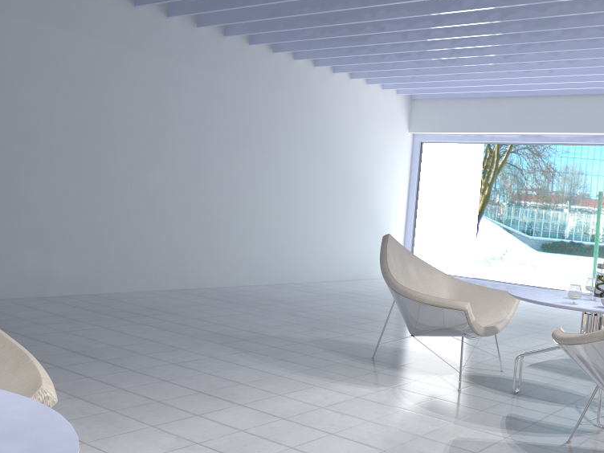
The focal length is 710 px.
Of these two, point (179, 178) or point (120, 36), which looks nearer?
point (120, 36)

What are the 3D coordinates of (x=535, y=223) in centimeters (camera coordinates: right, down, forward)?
(345, -4, 1034)

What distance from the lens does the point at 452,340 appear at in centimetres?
510

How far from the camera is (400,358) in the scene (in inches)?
170

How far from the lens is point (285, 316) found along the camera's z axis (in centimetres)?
566

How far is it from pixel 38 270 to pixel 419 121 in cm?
564

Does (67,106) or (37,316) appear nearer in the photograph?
(37,316)

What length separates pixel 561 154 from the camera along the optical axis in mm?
10122

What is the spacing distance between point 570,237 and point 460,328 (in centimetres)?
704

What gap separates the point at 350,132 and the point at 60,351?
216 inches

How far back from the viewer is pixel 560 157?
33.2 feet

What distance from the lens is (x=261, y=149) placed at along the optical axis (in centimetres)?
752

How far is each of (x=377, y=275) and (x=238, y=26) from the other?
395 centimetres

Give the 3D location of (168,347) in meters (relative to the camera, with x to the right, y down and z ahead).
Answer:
(-0.77, 0.70, 4.18)

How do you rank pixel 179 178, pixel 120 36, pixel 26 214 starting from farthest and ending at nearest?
1. pixel 179 178
2. pixel 120 36
3. pixel 26 214

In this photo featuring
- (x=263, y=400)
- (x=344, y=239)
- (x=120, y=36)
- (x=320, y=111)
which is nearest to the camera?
(x=263, y=400)

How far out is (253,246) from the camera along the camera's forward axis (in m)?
7.55

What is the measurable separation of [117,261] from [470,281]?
15.8ft

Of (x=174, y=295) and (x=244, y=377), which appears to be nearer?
(x=244, y=377)

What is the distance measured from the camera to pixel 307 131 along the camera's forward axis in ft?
26.5

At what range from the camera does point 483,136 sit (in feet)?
30.1

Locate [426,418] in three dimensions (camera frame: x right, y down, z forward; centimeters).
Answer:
(54, 84, 308)

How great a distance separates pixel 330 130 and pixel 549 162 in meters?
3.77
